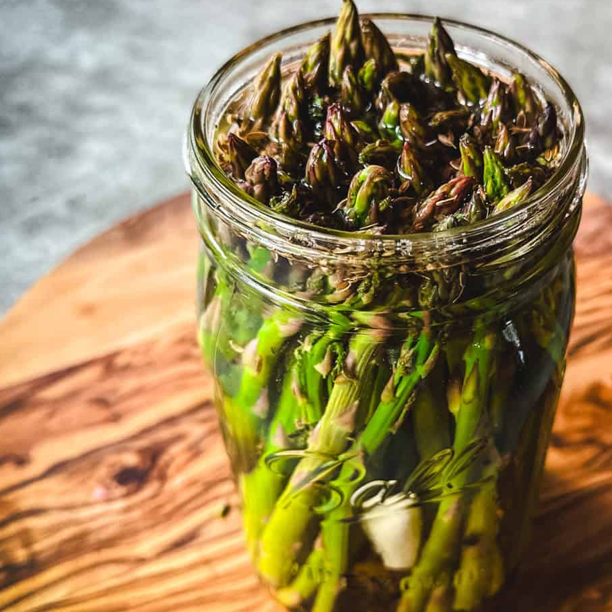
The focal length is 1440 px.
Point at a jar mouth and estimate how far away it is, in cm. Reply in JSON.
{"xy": [361, 242], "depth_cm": 36.1}
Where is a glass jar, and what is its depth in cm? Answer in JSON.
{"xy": [388, 373], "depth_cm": 38.6}
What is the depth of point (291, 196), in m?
0.38
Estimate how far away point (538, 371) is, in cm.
41.5
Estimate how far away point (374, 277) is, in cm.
37.0
